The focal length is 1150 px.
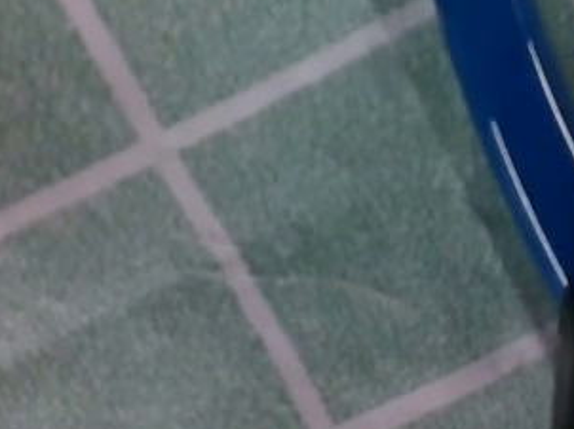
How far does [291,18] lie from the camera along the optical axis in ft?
0.405

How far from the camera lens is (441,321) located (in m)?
0.131

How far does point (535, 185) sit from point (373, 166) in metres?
0.018

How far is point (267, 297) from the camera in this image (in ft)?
0.432

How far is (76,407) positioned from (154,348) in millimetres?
12

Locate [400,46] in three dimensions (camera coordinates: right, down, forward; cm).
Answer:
(1.2, -1.8, 12.3)

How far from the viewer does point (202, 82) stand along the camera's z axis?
12.6 centimetres

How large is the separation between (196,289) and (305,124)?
2.3 centimetres

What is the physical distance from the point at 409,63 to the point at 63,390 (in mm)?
54

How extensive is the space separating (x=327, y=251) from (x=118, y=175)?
25 millimetres

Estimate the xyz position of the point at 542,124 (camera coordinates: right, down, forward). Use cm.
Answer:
(2.6, -0.9, 11.8)

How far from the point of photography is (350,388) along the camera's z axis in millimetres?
134

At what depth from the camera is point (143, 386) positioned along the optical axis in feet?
0.445

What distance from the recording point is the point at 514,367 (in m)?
0.131

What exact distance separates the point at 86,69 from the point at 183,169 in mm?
15

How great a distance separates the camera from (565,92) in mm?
118

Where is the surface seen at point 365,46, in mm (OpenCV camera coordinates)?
(8, -18, 123)

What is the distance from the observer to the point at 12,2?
125 mm
